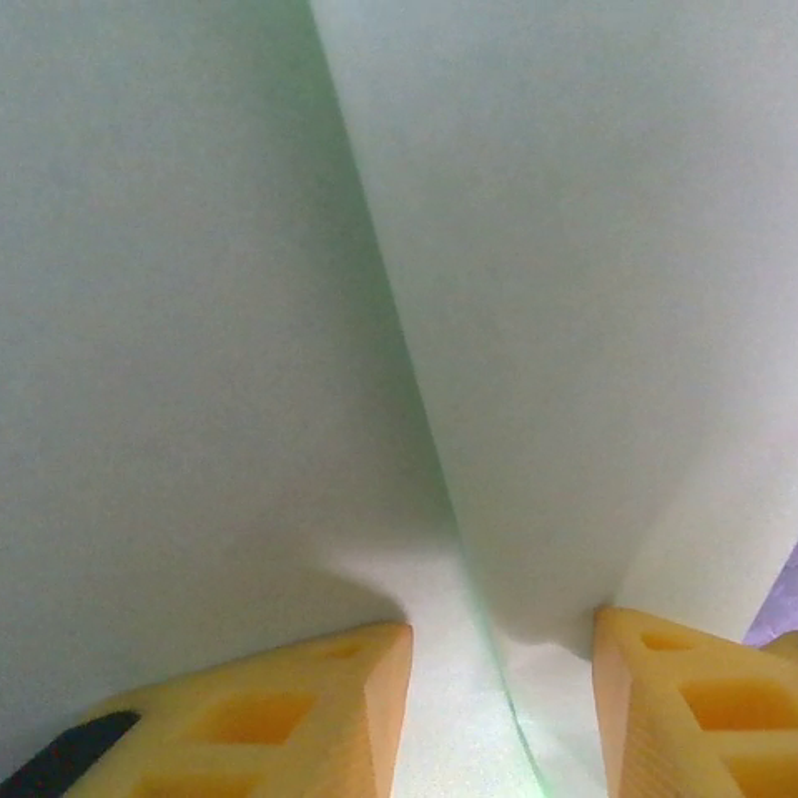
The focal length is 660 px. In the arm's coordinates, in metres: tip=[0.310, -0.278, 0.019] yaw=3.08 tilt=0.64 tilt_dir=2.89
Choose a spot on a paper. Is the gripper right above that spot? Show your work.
Paper: at (192, 472)
Where the gripper would land: (464, 614)
Offset right in the image ≈ -0.030 m
Offset up in the image ≈ 0.041 m
Image right, in the arm's axes = (cos(yaw), sin(yaw)) = (cos(3.08), sin(3.08)) = (-0.998, 0.062)
Image up, in the arm's axes = (-sin(yaw), cos(yaw)) = (-0.062, -0.998)
Move = offset right * image right + offset up * image up = -0.030 * (-0.998, 0.062) + 0.041 * (-0.062, -0.998) = (0.027, -0.043) m
Target = tip + move = (0.310, -0.278) + (0.027, -0.043) = (0.337, -0.321) m
Length of the move = sqrt(0.027^2 + (-0.043)^2) = 0.051 m
Lined up (within 0.02 m)? 0.051 >= 0.02, so no
